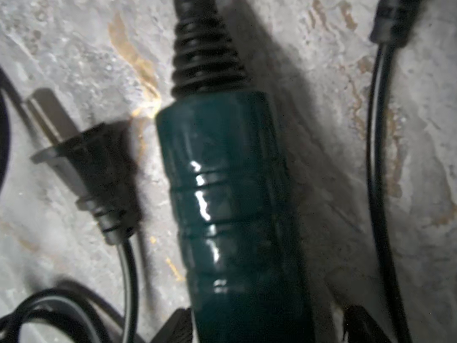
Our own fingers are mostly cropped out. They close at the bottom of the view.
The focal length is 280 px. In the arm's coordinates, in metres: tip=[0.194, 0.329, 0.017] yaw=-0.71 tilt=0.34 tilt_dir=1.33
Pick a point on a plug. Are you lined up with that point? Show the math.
Plug: pixel (85, 157)
Where the gripper would land: (286, 328)
Gap right in the picture ~ -0.067 m
Gap up in the picture ~ 0.052 m
Picture right, in the arm's axes = (cos(yaw), sin(yaw)) = (cos(-0.71), sin(-0.71)) = (0.758, -0.652)
Picture up, in the arm's axes = (-sin(yaw), cos(yaw)) = (0.652, 0.758)
Move = gap right * picture right + gap up * picture up = -0.067 * (0.758, -0.652) + 0.052 * (0.652, 0.758) = (-0.017, 0.083) m
New position = tip + move = (0.194, 0.329) + (-0.017, 0.083) = (0.177, 0.412) m
Length of the move = sqrt((-0.017)**2 + 0.083**2) = 0.085 m
Lined up (within 0.02 m)? 0.085 >= 0.02, so no
